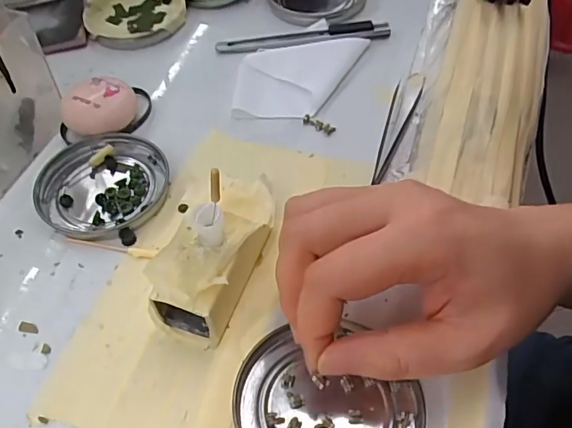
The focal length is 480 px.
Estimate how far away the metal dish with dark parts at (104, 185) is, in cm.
29.2
